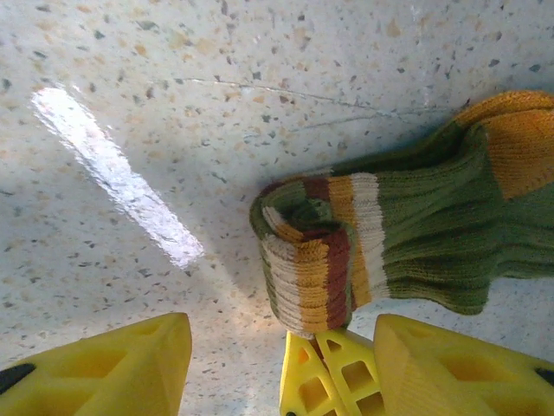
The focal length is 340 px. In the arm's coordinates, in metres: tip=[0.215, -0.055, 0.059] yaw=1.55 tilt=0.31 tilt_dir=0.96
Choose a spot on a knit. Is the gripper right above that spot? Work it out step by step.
Knit: at (434, 218)
Going straight down, the gripper lands at: (262, 264)
Gap right in the image ≈ 0.076 m
Gap up in the image ≈ -0.006 m (measured in the arm's xy plane; from this camera angle, the point appears above the landing spot)
Image right, in the arm's axes = (cos(yaw), sin(yaw)) = (cos(1.55), sin(1.55)) = (0.021, 1.000)
Image up, in the arm's axes = (-sin(yaw), cos(yaw)) = (-1.000, 0.021)
Move = gap right × image right + gap up × image up = 0.076 × (0.021, 1.000) + (-0.006) × (-1.000, 0.021) = (0.008, 0.076) m
Target = tip + move = (0.215, -0.055) + (0.008, 0.076) = (0.223, 0.021) m
Length of the move = √(0.008² + 0.076²) = 0.076 m
Lined up (within 0.02 m)? 0.076 ≥ 0.02, so no
